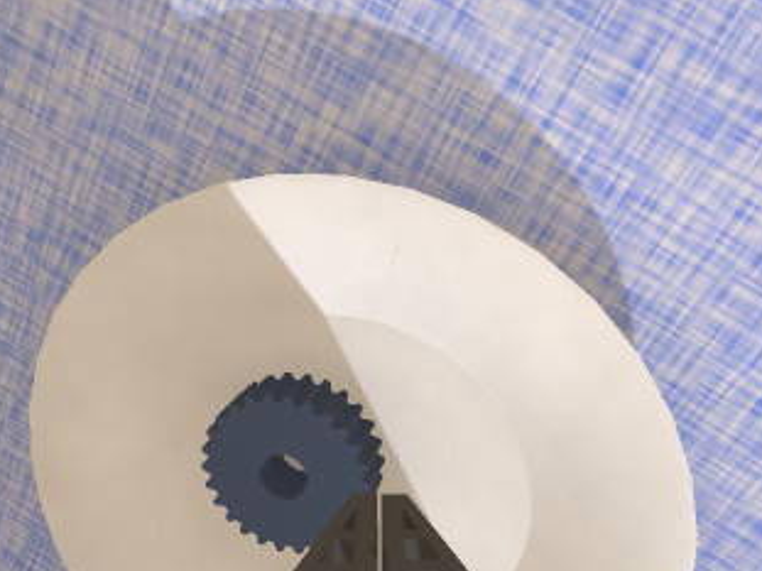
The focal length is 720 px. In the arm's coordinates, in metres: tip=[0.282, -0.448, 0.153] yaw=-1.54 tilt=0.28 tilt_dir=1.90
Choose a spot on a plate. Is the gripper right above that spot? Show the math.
Plate: pixel (442, 393)
Spot straight below the gripper: (437, 383)
Error right in the image ≈ 0.001 m
Error up in the image ≈ -0.003 m
Image right, in the arm's axes = (cos(yaw), sin(yaw)) = (cos(-1.54), sin(-1.54)) = (0.031, -1.000)
Image up, in the arm's axes = (-sin(yaw), cos(yaw)) = (1.000, 0.031)
Move = error right × image right + error up × image up = 0.001 × (0.031, -1.000) + (-0.003) × (1.000, 0.031) = (-0.003, -0.001) m
Goal = tip + move = (0.282, -0.448) + (-0.003, -0.001) = (0.279, -0.449) m
Length of the move = √((-0.003)² + (-0.001)²) = 0.003 m
Lined up (within 0.02 m)? 0.003 < 0.02, so yes
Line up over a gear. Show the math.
Gear: pixel (297, 432)
Spot straight below the gripper: (437, 383)
Error right in the image ≈ -0.038 m
Error up in the image ≈ -0.012 m
Image right, in the arm's axes = (cos(yaw), sin(yaw)) = (cos(-1.54), sin(-1.54)) = (0.031, -1.000)
Image up, in the arm's axes = (-sin(yaw), cos(yaw)) = (1.000, 0.031)
Move = error right × image right + error up × image up = -0.038 × (0.031, -1.000) + (-0.012) × (1.000, 0.031) = (-0.013, 0.038) m
Goal = tip + move = (0.282, -0.448) + (-0.013, 0.038) = (0.269, -0.410) m
Length of the move = √((-0.013)² + 0.038²) = 0.040 m
Already lined up (within 0.02 m)? 0.040 ≥ 0.02, so no
